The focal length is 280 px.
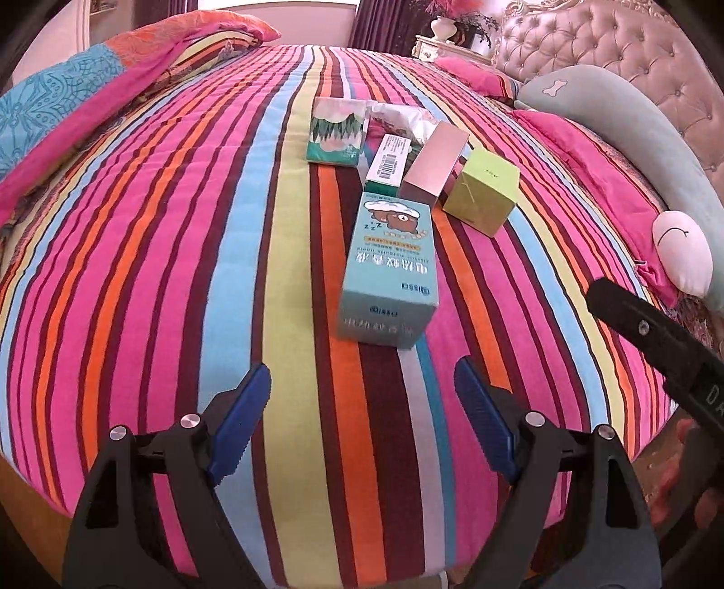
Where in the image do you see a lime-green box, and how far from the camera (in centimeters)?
(482, 193), 21.4 centimeters

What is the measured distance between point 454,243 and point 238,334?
18.1 cm

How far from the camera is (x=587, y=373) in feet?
0.58

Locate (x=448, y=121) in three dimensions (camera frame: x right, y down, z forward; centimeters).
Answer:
(15.7, -31.1, 41.2)

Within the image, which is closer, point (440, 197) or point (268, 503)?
point (268, 503)

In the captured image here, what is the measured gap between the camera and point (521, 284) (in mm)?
215

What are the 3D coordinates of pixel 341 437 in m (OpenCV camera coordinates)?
(-0.010, 0.074, 0.132)

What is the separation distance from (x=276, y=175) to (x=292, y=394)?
20.0cm

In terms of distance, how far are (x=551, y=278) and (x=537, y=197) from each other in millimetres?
164

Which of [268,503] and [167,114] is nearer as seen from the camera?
[268,503]

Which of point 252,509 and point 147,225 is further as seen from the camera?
point 147,225

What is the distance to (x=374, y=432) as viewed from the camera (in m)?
0.14

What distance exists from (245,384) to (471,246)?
0.684 feet

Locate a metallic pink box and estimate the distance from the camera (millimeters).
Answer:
(434,165), 197 millimeters

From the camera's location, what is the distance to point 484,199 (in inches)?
8.53

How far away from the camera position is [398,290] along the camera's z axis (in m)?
0.13

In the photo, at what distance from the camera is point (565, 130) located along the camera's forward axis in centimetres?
49.5

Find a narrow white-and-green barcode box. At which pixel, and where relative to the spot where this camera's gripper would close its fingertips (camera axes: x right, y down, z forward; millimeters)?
(388, 161), offset (21, -133, 59)

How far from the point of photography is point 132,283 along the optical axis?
6.06 inches

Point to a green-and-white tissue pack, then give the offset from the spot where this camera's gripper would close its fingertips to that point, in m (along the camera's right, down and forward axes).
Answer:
(337, 132), offset (-0.023, -0.192, 0.106)

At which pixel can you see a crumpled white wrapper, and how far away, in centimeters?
(407, 118), 25.7 centimeters

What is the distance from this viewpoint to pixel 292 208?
21.7 cm
